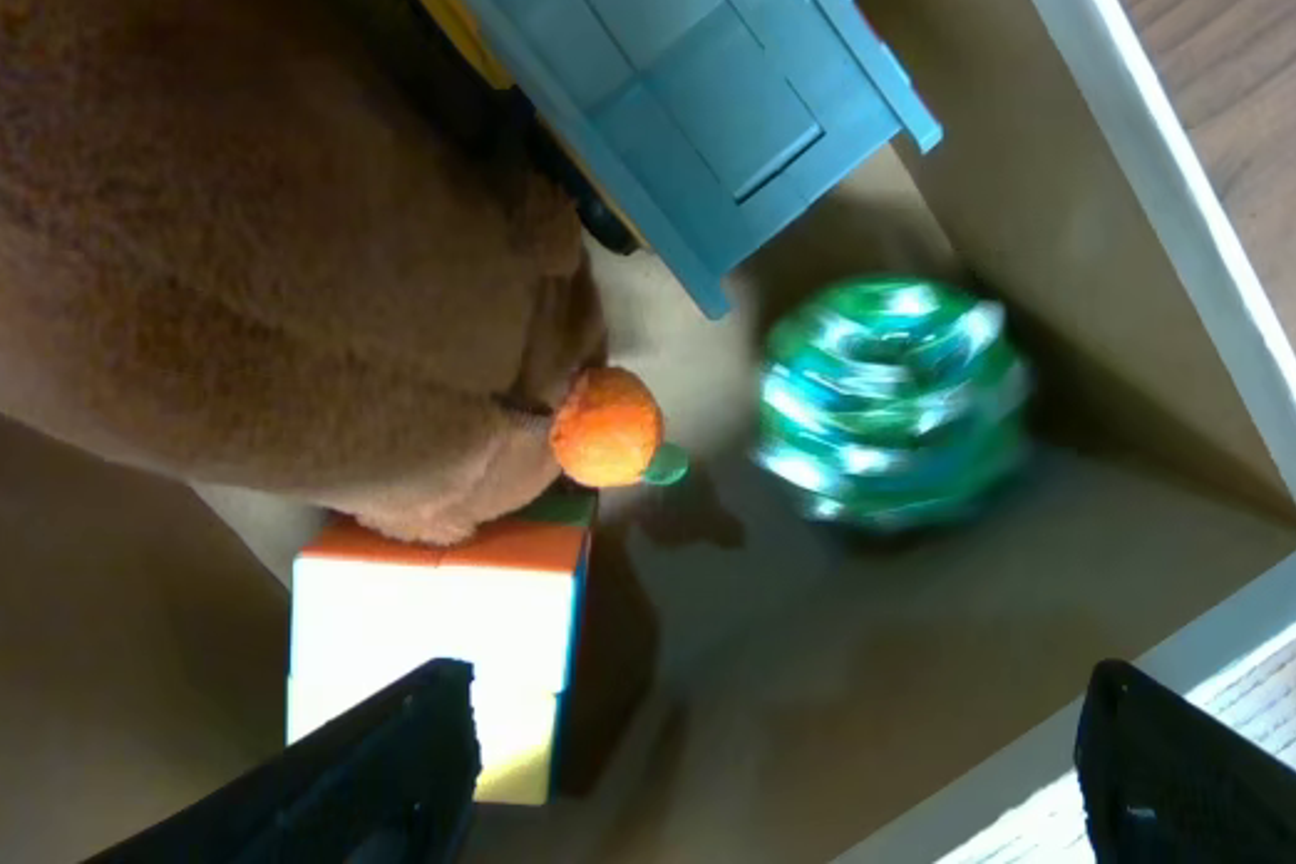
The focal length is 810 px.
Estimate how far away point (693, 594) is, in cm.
20.7
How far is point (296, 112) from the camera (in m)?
0.111
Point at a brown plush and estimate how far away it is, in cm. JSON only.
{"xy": [271, 294], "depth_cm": 10.4}
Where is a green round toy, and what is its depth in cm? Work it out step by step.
Pixel: (895, 383)
Opposite edges: (764, 392), (1018, 416)
Apparent span = √((1018 − 764)² + (416 − 392)²) = 255 px
Real span ≈ 5.8 cm
Distance from the camera = focal length × real span / apparent span = 810 × 5.8 / 255 = 18.4 cm
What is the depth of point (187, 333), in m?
0.102
